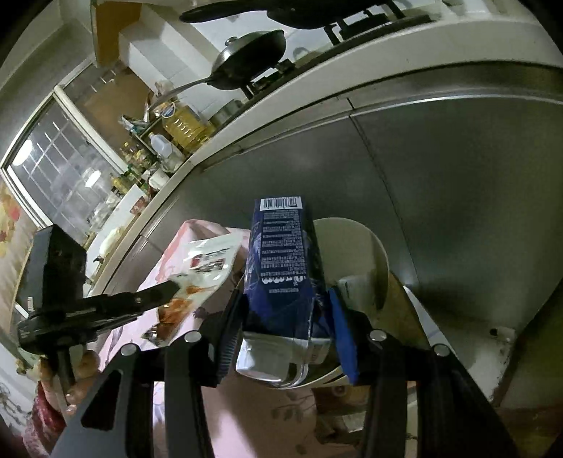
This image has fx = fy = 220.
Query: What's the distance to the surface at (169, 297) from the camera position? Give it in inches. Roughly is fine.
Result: about 6 inches
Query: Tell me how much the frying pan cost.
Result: The photo can't show what the pan cost, so I can't tell.
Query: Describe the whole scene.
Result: This is a tilted view of a kitchen, with dark pans on a stove, a cluttered counter and a window with bars. In the foreground, a black gripper holds a dark blue package with white print and a barcode over a pale, round container. Another black gripper on the left, with a person's hand on it, holds a crinkled, shiny wrapper.
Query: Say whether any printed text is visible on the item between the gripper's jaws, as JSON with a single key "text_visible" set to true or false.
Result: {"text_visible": true}
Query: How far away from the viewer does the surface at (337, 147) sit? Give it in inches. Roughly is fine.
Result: about 14 inches
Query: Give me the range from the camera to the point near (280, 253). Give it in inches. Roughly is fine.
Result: about 5 inches
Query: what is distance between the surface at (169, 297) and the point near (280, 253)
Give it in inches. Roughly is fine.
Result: about 4 inches
